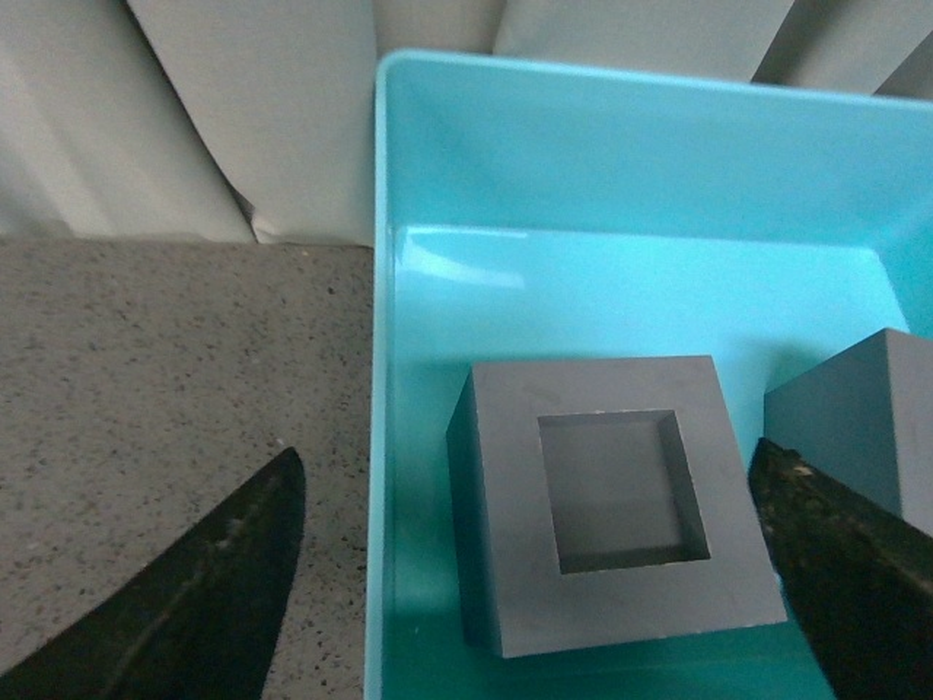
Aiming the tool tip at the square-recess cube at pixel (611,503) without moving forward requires 3.7 centimetres to the right and 6.8 centimetres down.
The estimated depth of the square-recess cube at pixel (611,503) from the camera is 18.9 centimetres.
